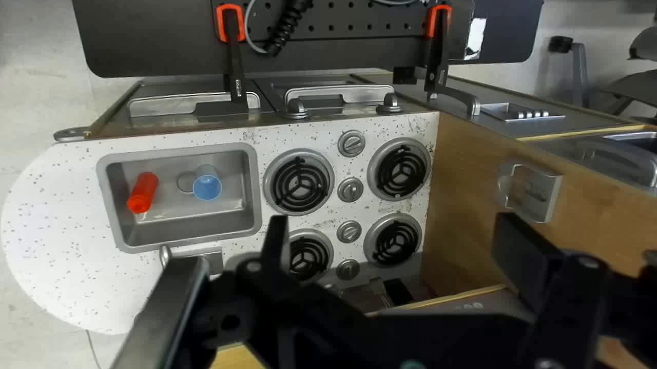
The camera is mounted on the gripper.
What's the z-distance of the blue cup @ (206, 189) from the camera (inches)? No need to be exact.
25 inches

Tell me the distance from the camera to the point at (611, 23). Use inches. No need to be exact.
53 inches

Guess how far the wooden partition @ (472, 179) is from the lens. Use inches. No need to be exact.
25 inches

Is the grey sink @ (205, 222) farther from the camera than the point at (580, 209), or is it the other way around?
the grey sink @ (205, 222)

Give me the depth of the point at (534, 304). Use inches. No need to be exact.
5 inches

Tell me the distance from the camera to the point at (74, 111). Use inches. No need to be exact.
41 inches

Is the camera more than 21 inches away from the point at (325, 99)?
yes

